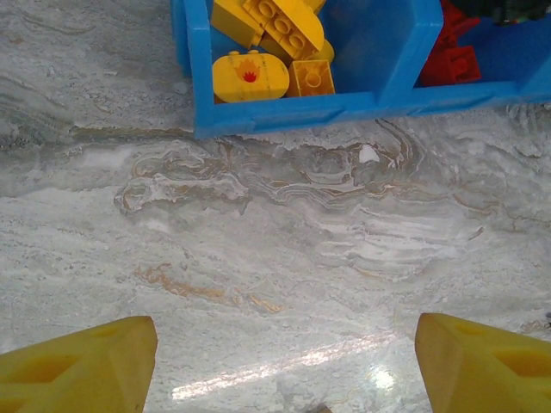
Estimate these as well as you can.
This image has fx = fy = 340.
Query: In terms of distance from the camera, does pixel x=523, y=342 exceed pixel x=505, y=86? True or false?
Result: False
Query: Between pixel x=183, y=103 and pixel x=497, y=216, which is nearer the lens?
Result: Pixel x=183, y=103
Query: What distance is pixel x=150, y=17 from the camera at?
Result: 27.7 cm
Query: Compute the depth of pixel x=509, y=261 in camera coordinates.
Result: 36.3 cm
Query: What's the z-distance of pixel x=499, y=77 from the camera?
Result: 30.8 cm
